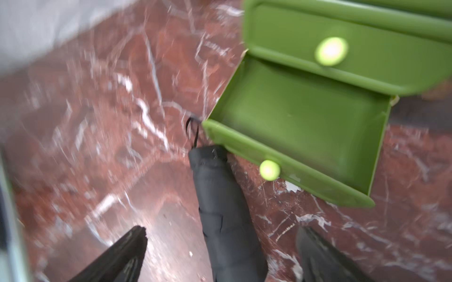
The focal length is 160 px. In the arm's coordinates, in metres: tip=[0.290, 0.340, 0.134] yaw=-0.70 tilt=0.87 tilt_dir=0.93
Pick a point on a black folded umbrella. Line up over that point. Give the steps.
Black folded umbrella: at (225, 219)
Where the gripper would land: (226, 225)
Gap right in the picture ≈ -0.002 m
Gap up in the picture ≈ 0.005 m
Picture right, in the arm's axes = (cos(yaw), sin(yaw)) = (cos(-0.70), sin(-0.70)) = (0.765, -0.644)
Picture up, in the arm's axes = (-sin(yaw), cos(yaw)) = (0.644, 0.765)
Move = gap right × picture right + gap up × picture up = -0.002 × (0.765, -0.644) + 0.005 × (0.644, 0.765) = (0.002, 0.005) m
Target = tip + move = (0.290, 0.340) + (0.002, 0.005) = (0.292, 0.345) m
Distance to move = √(0.002² + 0.005²) = 0.005 m
Already lined up (within 0.02 m)? 0.005 < 0.02, so yes
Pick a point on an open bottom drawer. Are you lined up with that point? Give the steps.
Open bottom drawer: at (305, 127)
Where the gripper would land: (226, 225)
Gap right in the picture ≈ 0.119 m
Gap up in the picture ≈ 0.126 m
Picture right, in the arm's axes = (cos(yaw), sin(yaw)) = (cos(-0.70), sin(-0.70)) = (0.765, -0.644)
Picture up, in the arm's axes = (-sin(yaw), cos(yaw)) = (0.644, 0.765)
Move = gap right × picture right + gap up × picture up = 0.119 × (0.765, -0.644) + 0.126 × (0.644, 0.765) = (0.172, 0.020) m
Target = tip + move = (0.290, 0.340) + (0.172, 0.020) = (0.462, 0.360) m
Distance to move = √(0.172² + 0.020²) = 0.173 m
Lined up (within 0.02 m)? 0.173 ≥ 0.02, so no
